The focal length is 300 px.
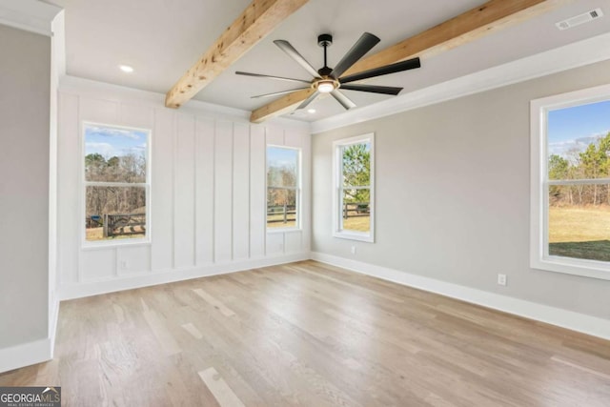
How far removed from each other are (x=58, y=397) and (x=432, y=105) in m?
4.86

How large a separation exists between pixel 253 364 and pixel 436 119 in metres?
3.78

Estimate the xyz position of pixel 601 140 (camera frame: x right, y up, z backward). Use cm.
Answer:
(298, 63, -299)

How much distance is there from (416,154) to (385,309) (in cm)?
227

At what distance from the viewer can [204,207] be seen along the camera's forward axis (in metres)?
4.91

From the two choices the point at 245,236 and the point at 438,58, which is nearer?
the point at 438,58

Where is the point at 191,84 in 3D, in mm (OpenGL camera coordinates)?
(-1371, 1434, -3586)

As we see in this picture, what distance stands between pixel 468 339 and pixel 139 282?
13.8ft

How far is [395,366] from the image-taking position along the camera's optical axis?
91.6 inches

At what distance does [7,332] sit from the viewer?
2.27 meters

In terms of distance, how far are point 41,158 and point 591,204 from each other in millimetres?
5125

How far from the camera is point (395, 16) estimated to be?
8.27 feet

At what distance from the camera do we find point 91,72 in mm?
3707

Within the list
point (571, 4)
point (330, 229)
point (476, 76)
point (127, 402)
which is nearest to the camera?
point (127, 402)

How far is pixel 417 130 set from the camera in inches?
173

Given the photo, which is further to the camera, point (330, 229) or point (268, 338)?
point (330, 229)

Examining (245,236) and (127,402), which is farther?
(245,236)

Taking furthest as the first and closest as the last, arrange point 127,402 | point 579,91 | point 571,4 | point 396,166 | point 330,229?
point 330,229 → point 396,166 → point 579,91 → point 571,4 → point 127,402

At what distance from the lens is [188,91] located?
3812 mm

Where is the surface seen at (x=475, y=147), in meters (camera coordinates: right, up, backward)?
(2.15, 0.71, -3.76)

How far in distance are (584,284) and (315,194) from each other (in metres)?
4.27

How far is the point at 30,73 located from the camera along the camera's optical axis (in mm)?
2367

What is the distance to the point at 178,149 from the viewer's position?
465 cm
